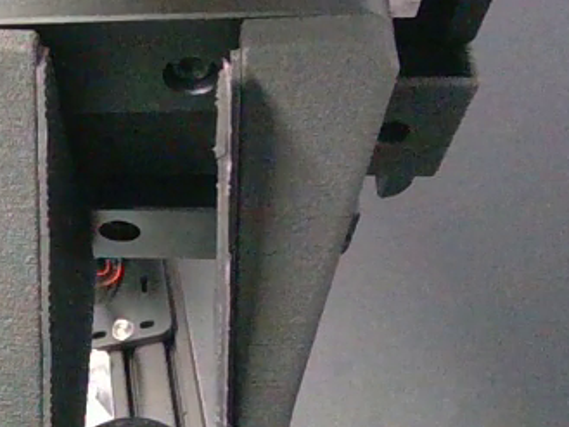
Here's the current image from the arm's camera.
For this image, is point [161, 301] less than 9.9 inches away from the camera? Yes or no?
no

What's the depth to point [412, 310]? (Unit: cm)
52.1 centimetres

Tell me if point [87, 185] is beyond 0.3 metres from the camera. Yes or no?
no

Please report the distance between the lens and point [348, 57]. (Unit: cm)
9.8 centimetres

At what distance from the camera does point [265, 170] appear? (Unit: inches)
3.8 inches

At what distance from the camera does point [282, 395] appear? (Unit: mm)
101 millimetres

